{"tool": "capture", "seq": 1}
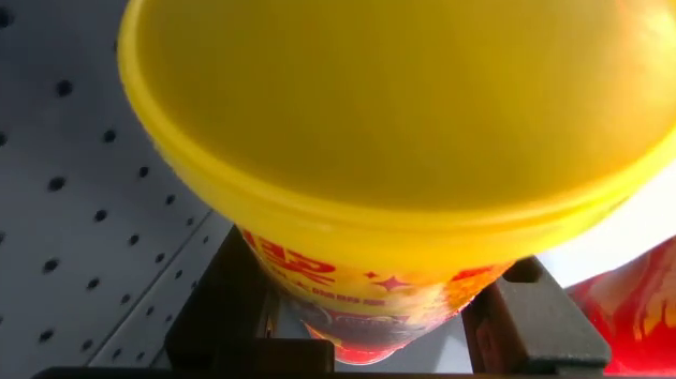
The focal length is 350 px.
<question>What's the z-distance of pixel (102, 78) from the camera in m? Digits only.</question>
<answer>0.120</answer>
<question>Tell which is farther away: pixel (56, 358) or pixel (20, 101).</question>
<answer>pixel (56, 358)</answer>
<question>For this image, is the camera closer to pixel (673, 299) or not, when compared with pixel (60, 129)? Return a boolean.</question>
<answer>False</answer>
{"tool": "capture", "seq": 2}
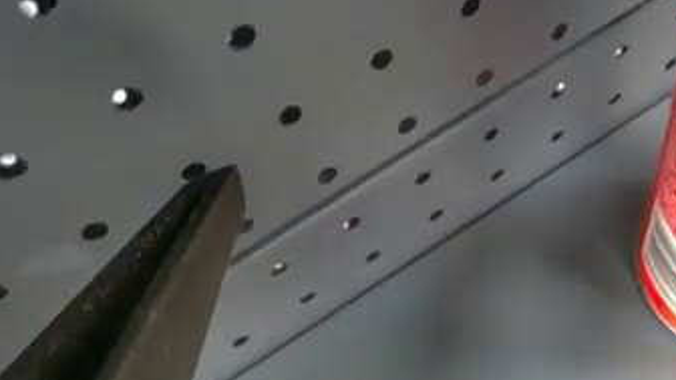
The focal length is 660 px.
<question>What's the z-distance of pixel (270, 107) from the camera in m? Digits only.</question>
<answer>0.149</answer>
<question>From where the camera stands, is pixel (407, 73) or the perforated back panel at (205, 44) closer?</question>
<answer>perforated back panel at (205, 44)</answer>
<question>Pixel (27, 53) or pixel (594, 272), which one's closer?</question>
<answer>pixel (27, 53)</answer>
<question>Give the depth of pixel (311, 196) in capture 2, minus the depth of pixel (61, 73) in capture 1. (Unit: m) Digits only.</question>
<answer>0.067</answer>
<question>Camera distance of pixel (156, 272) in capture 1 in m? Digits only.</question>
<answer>0.184</answer>
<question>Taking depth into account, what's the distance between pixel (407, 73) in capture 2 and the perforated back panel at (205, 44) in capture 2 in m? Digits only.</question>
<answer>0.050</answer>
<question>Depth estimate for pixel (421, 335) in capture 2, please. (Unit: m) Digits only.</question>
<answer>0.207</answer>
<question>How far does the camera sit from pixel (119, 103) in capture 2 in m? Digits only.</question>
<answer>0.133</answer>
